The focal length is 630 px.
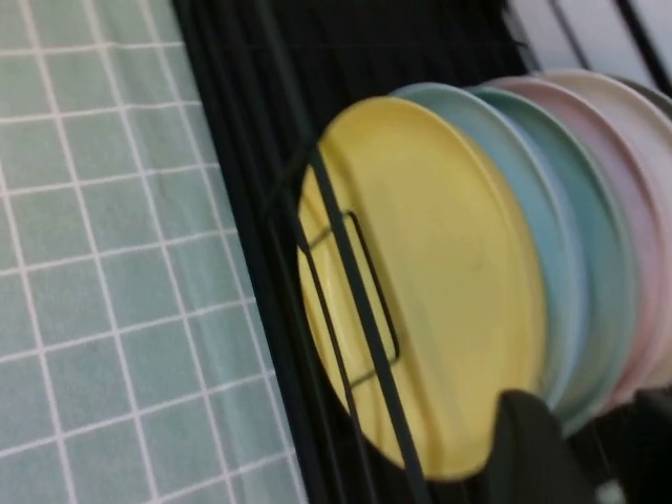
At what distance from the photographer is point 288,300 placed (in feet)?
1.244

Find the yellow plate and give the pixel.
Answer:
(421, 263)

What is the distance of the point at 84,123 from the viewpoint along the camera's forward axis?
1.307 feet

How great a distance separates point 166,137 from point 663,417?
0.372 meters

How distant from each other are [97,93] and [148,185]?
70 millimetres

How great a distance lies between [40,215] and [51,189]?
18mm

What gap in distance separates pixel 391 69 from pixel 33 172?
0.870ft

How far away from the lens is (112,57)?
0.425 meters

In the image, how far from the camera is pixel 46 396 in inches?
12.92

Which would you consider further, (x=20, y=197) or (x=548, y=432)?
(x=20, y=197)

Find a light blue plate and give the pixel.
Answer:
(551, 240)

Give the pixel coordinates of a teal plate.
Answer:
(600, 240)

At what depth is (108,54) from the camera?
424 millimetres

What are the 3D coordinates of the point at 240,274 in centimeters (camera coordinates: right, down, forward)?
(-5.5, 1.0, 40.5)

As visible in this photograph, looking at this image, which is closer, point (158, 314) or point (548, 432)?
point (548, 432)

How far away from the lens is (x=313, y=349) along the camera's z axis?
0.375m

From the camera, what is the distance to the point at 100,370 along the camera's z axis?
13.52 inches

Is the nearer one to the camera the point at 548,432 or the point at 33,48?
the point at 548,432

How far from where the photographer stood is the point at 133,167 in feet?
1.312

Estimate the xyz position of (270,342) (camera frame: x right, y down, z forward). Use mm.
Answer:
(-34, 50, 375)

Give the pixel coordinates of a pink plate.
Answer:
(634, 210)
